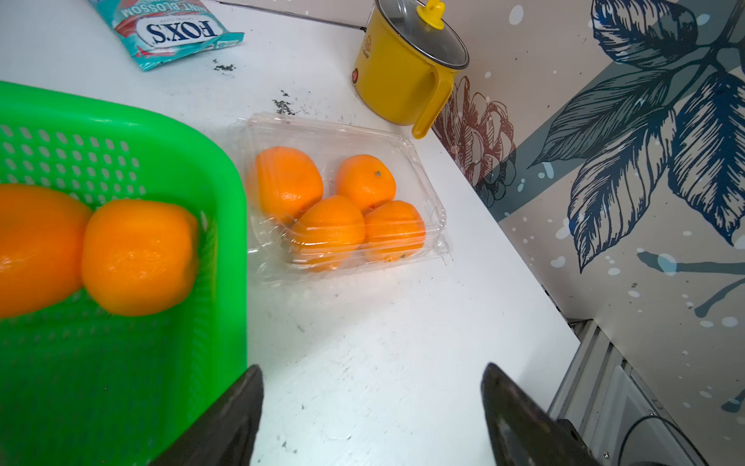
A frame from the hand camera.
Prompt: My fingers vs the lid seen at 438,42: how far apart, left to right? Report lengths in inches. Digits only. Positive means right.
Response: +3.9

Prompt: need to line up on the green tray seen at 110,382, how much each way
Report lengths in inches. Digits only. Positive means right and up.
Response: -6.8, -3.0

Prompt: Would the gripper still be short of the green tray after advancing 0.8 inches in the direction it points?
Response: Yes.

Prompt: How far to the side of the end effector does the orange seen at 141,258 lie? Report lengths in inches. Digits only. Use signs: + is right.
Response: -5.4

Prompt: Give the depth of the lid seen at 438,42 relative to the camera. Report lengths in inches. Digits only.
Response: 15.2

